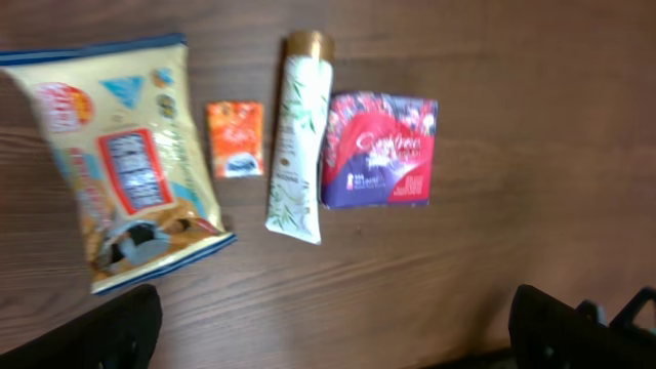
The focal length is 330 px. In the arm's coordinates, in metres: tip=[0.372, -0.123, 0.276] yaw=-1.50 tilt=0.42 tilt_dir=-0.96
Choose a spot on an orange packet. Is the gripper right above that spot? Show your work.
Orange packet: at (233, 116)
Spot straight below the gripper: (235, 159)
Gap right in the picture ~ 0.000 m
Gap up in the picture ~ 0.042 m
Picture right, in the arm's axes = (cos(yaw), sin(yaw)) = (cos(-1.50), sin(-1.50)) = (0.071, -0.997)
Picture up, in the arm's axes = (-sin(yaw), cos(yaw)) = (0.997, 0.071)
Move = gap right * picture right + gap up * picture up = 0.000 * (0.071, -0.997) + 0.042 * (0.997, 0.071) = (0.042, 0.003) m
Target = tip + move = (0.372, -0.123) + (0.042, 0.003) = (0.414, -0.120) m
Distance to move = sqrt(0.042**2 + 0.003**2) = 0.042 m
Lined up (within 0.02 m)? 0.042 >= 0.02, so no
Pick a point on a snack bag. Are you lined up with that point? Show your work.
Snack bag: at (106, 90)
Spot straight below the gripper: (235, 159)
Gap right in the picture ~ -0.103 m
Gap up in the picture ~ 0.064 m
Picture right, in the arm's axes = (cos(yaw), sin(yaw)) = (cos(-1.50), sin(-1.50)) = (0.071, -0.997)
Picture up, in the arm's axes = (-sin(yaw), cos(yaw)) = (0.997, 0.071)
Move = gap right * picture right + gap up * picture up = -0.103 * (0.071, -0.997) + 0.064 * (0.997, 0.071) = (0.056, 0.107) m
Target = tip + move = (0.372, -0.123) + (0.056, 0.107) = (0.428, -0.016) m
Distance to move = sqrt(0.056**2 + 0.107**2) = 0.121 m
Lined up (within 0.02 m)? 0.121 >= 0.02, so no
